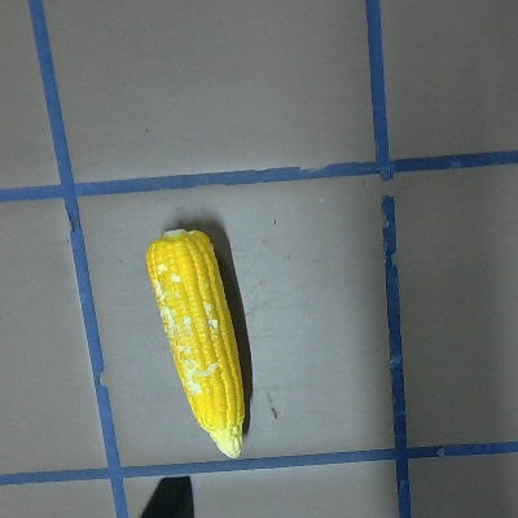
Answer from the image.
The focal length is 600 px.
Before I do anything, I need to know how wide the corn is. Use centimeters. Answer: 4.6
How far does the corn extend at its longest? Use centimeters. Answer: 18.9
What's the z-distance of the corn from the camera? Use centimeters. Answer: 41.7
